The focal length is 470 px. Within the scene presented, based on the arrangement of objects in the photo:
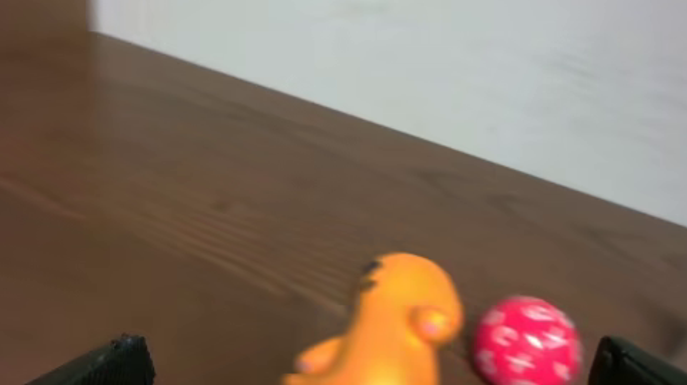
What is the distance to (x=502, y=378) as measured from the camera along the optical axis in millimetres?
283

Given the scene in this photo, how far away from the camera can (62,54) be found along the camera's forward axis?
0.600 meters

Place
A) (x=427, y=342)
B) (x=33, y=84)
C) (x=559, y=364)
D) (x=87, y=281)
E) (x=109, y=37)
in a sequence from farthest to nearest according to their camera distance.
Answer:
1. (x=109, y=37)
2. (x=33, y=84)
3. (x=87, y=281)
4. (x=559, y=364)
5. (x=427, y=342)

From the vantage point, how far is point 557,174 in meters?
0.585

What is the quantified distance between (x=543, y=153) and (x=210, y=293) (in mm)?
444

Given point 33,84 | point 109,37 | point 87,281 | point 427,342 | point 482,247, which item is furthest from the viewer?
point 109,37

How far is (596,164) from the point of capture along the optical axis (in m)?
0.564

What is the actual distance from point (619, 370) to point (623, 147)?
21.78 inches

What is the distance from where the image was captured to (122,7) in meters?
0.659

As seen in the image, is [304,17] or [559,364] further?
[304,17]

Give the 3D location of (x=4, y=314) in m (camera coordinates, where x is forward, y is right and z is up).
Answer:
(0.278, -0.199, -0.072)

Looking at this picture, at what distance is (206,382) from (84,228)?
164 mm

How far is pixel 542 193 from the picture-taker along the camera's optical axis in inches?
22.06

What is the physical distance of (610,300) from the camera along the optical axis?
0.408 meters

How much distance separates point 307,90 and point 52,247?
0.385 metres

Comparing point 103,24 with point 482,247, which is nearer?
point 482,247

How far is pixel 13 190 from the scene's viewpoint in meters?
0.371

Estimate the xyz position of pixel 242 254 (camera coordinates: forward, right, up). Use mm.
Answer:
(362, -78, -48)

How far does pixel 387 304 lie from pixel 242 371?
97mm

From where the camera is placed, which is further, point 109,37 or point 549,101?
point 109,37

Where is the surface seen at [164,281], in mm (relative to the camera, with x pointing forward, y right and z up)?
(325, -123, -62)

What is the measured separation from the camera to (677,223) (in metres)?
0.568
